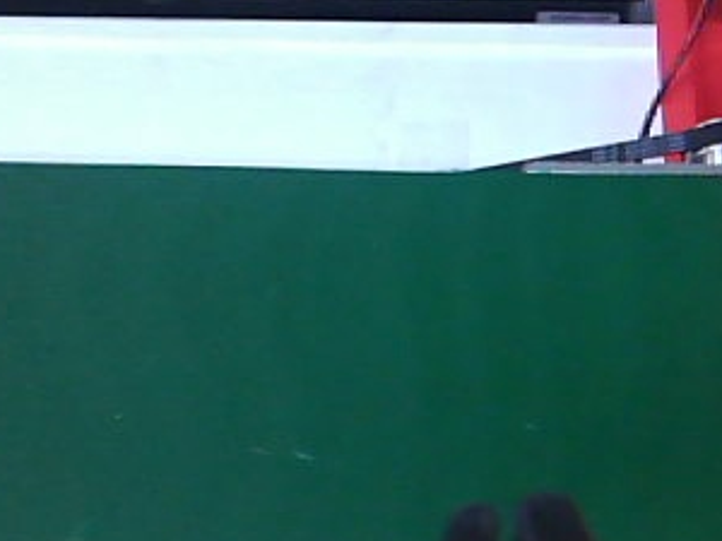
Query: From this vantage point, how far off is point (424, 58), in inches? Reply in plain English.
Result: Point (424, 58) has a depth from the camera of 21.1 inches.
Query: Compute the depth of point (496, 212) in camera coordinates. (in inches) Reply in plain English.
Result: Seen from the camera, point (496, 212) lies at a depth of 14.8 inches.
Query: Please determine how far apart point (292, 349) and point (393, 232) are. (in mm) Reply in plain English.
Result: The distance from point (292, 349) to point (393, 232) is 53 millimetres.
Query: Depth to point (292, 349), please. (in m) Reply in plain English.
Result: Point (292, 349) lies at roughly 0.352 metres from the camera.
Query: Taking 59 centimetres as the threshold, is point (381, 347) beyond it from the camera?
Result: Nope.
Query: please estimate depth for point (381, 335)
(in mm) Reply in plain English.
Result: From where the picture was taken, point (381, 335) is about 352 millimetres away.
